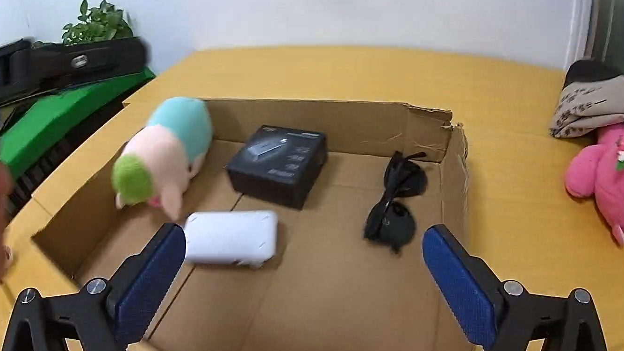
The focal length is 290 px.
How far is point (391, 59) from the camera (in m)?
0.781
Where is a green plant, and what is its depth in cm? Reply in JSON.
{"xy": [95, 25], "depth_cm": 93.7}
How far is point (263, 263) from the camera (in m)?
0.312
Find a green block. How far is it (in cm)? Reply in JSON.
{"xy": [69, 114], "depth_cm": 83.0}
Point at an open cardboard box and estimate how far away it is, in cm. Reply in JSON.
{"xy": [331, 117], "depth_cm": 44.6}
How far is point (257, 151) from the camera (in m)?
0.417
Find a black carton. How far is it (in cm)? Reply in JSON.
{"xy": [277, 165], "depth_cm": 38.9}
